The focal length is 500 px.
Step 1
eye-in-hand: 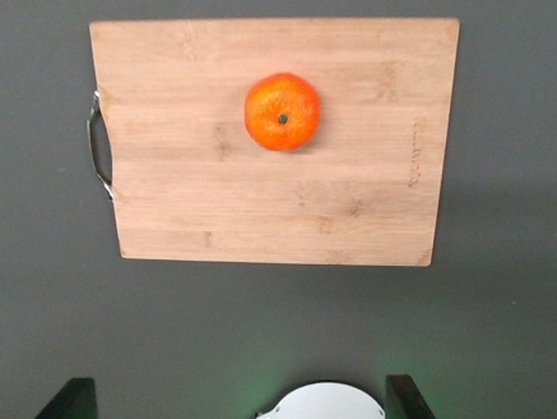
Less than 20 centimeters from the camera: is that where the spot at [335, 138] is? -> No.
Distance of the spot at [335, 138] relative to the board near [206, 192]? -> 13.9 centimeters.
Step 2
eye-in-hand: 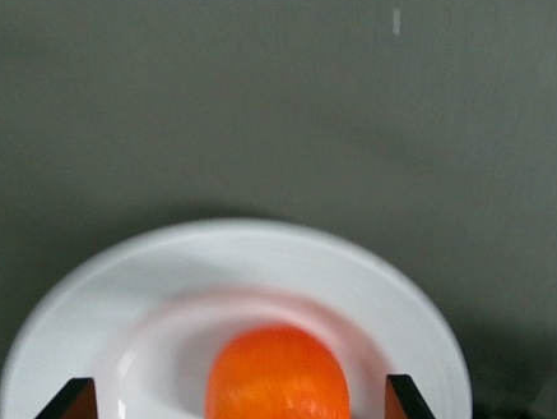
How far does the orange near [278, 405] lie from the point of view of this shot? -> 19.8 centimeters.
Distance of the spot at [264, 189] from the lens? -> 22.6 centimeters.
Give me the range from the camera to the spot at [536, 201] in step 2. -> 23.4 centimeters.
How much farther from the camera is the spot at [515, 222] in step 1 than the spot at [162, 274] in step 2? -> 29.0 centimeters.
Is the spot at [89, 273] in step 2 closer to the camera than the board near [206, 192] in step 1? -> Yes.
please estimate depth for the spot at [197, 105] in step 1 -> 46.9 centimeters.
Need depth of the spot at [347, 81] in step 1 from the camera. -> 45.3 centimeters.
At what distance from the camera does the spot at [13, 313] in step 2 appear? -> 23.9 centimeters.
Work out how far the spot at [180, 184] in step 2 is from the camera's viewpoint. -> 22.4 centimeters.
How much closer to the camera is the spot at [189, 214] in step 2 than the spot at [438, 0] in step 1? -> 20.7 centimeters.
